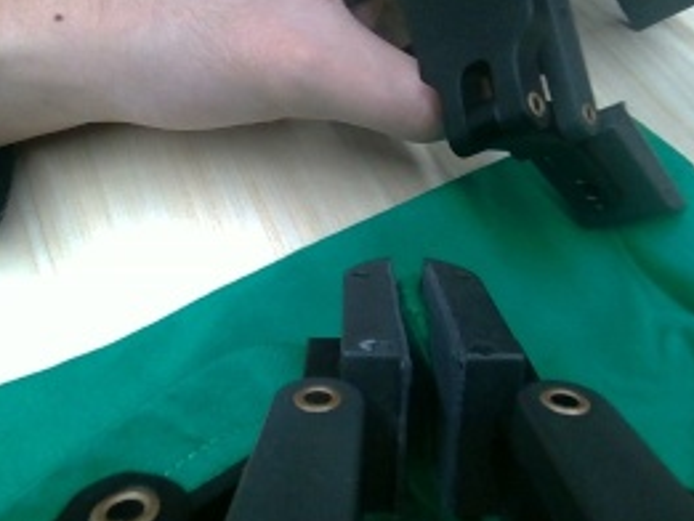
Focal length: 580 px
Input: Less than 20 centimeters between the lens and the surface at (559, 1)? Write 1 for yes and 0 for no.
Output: 1
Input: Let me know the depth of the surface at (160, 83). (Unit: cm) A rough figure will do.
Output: 15
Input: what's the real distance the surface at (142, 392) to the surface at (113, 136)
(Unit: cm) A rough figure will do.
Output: 11
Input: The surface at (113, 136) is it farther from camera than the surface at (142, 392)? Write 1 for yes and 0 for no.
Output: 1
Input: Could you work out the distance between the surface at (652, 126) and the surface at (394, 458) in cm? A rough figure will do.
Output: 16
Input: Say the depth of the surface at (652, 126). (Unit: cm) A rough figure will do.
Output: 19
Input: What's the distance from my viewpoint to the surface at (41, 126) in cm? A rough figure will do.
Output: 17
